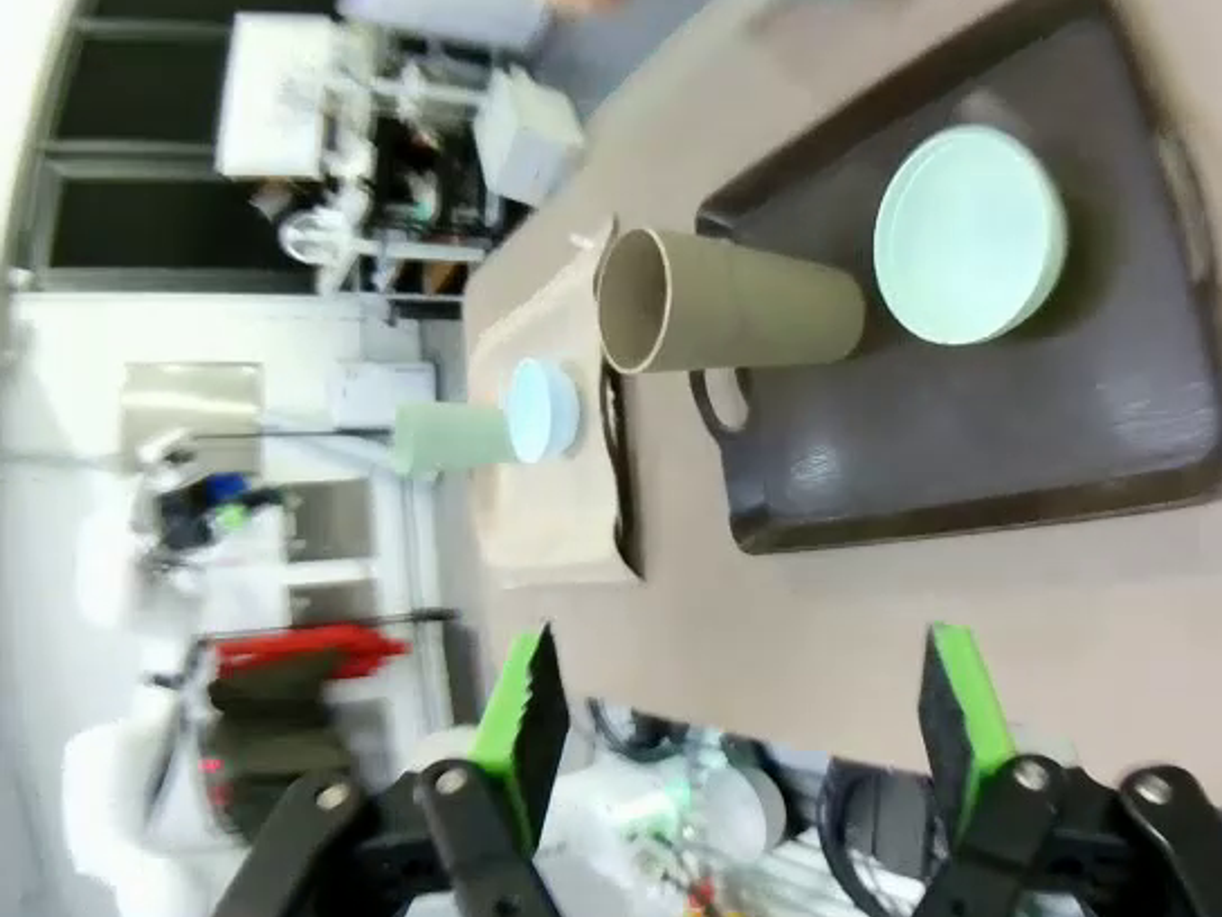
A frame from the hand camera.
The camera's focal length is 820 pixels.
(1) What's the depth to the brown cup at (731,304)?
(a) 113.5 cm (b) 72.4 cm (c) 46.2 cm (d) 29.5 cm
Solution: (c) 46.2 cm
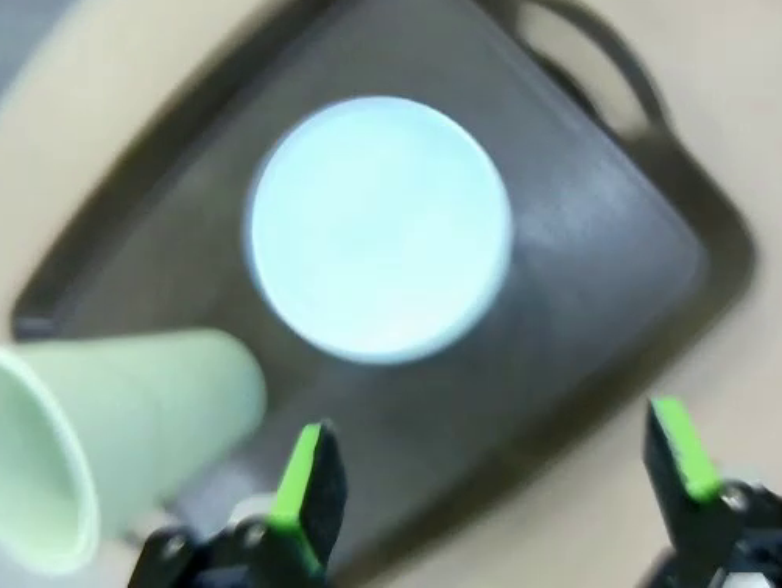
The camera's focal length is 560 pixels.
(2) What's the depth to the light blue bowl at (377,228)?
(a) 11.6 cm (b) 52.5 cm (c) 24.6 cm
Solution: (c) 24.6 cm
